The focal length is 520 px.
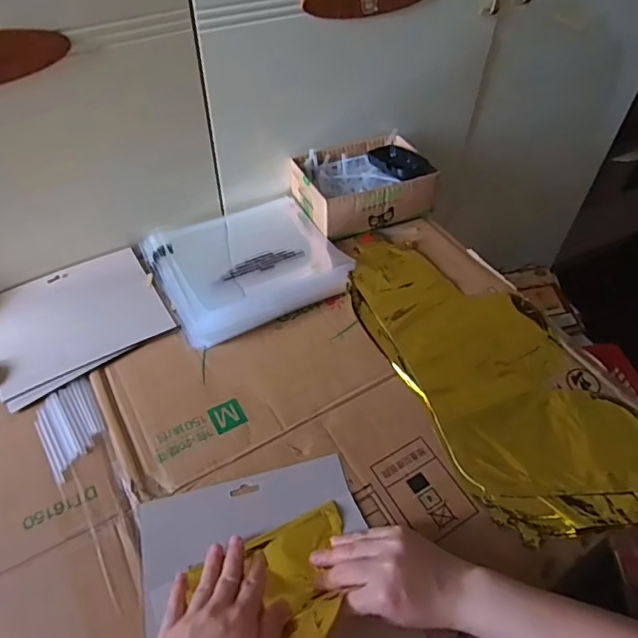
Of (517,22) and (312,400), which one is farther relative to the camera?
(517,22)

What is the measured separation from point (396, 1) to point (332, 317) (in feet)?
1.375

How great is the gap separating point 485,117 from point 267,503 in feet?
4.125

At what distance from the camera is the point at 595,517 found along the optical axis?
51.1cm

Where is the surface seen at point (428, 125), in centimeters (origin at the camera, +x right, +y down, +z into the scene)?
(18.7, -32.9, 86.5)

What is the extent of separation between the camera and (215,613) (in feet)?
1.282

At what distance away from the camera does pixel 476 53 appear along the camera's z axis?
794 mm

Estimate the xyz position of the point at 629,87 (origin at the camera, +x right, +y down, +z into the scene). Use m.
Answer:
(0.691, -0.515, 1.120)

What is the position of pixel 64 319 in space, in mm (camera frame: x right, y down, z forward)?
(-308, 0, 634)

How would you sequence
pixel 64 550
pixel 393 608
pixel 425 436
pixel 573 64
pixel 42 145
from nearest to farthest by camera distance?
pixel 393 608 < pixel 64 550 < pixel 425 436 < pixel 42 145 < pixel 573 64

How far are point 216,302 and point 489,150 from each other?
109.2 cm

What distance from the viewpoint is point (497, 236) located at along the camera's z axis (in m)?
1.517

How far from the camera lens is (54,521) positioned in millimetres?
491

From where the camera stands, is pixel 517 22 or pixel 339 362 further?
pixel 517 22

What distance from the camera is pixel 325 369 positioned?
0.606 meters

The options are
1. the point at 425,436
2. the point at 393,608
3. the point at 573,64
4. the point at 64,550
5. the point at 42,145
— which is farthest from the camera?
the point at 573,64

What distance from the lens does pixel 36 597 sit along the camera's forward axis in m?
0.452

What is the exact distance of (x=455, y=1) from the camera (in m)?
0.740

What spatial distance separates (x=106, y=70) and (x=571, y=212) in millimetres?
1210

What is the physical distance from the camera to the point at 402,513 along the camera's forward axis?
50.3 centimetres

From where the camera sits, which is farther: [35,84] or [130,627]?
[35,84]

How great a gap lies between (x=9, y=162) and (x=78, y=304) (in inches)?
7.03

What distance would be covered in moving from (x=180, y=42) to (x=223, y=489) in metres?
0.512
